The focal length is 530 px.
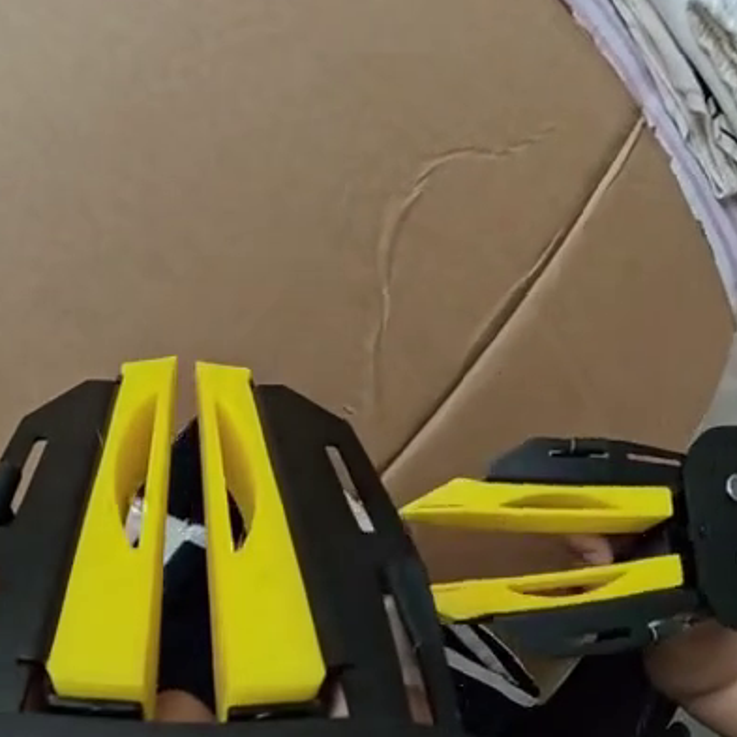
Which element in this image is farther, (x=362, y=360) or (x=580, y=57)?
(x=580, y=57)

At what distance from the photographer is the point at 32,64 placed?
241 mm

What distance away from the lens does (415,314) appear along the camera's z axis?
0.355m

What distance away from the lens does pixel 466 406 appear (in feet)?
1.233

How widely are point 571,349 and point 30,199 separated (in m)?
0.398

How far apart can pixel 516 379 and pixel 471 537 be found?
0.116 m

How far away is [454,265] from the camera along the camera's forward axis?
36.9cm

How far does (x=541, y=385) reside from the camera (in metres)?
0.409

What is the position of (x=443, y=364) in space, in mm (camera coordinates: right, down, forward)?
(51, -3, 366)

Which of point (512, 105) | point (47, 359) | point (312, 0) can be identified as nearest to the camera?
point (47, 359)

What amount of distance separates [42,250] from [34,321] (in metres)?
0.041

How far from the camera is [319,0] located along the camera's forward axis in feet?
1.066

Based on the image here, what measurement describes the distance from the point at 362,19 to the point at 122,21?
16.9 centimetres

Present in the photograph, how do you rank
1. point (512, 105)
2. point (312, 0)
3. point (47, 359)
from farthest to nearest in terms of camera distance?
1. point (512, 105)
2. point (312, 0)
3. point (47, 359)

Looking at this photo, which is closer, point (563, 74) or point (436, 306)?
point (436, 306)

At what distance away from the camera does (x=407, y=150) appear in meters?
0.352

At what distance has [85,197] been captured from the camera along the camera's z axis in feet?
0.850

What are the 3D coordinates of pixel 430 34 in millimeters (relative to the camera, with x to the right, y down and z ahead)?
(64, -245, 364)

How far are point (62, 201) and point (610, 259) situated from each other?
425 mm

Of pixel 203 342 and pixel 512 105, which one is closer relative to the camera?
pixel 203 342

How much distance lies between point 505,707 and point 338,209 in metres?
0.383

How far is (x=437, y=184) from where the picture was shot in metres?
0.362

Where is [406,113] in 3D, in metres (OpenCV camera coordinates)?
(0.035, -0.174, 0.352)
